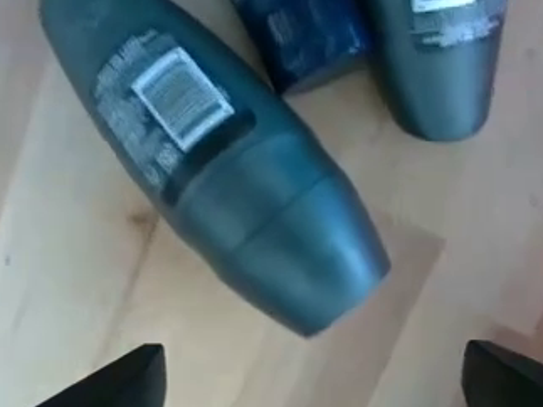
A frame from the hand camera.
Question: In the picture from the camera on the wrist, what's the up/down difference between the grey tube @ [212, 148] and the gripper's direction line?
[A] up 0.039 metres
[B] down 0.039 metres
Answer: [A] up 0.039 metres

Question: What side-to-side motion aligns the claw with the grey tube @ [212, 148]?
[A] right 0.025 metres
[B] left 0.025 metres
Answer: [B] left 0.025 metres

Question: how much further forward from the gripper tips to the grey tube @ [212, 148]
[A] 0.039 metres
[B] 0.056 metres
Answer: [A] 0.039 metres

